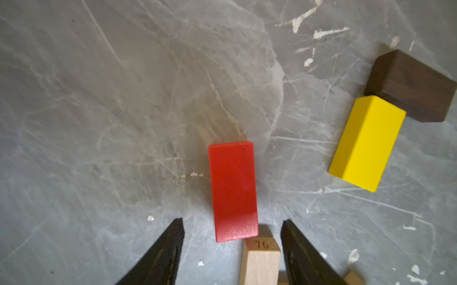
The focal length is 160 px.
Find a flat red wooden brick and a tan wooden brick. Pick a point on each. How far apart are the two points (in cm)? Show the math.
Flat red wooden brick: pixel (232, 189), depth ≈ 10.4 cm
Tan wooden brick: pixel (261, 261), depth ≈ 11.1 cm
Offset across the image ≈ 5.3 cm
Depth offset = 11.1 - 10.4 = 0.7 cm
Total distance = √(offset across the image² + depth offset²) = √(5.3² + 0.7²) = 5.3 cm
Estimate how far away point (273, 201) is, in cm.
12.4
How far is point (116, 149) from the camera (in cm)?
10.8
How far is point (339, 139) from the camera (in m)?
0.127
